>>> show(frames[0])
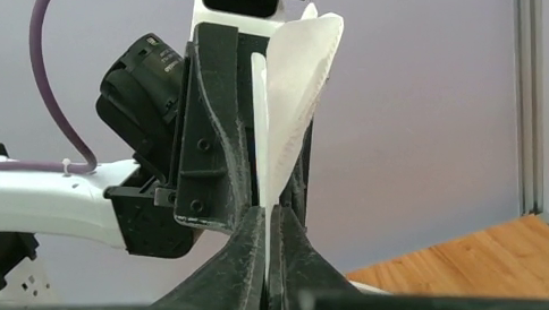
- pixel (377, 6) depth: 769 mm
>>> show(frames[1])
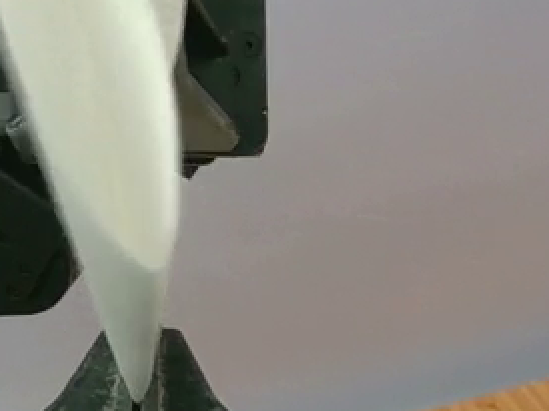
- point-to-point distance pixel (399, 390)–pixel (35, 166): 665 mm
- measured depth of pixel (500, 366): 911 mm
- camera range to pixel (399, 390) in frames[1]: 901 mm
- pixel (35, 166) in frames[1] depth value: 305 mm
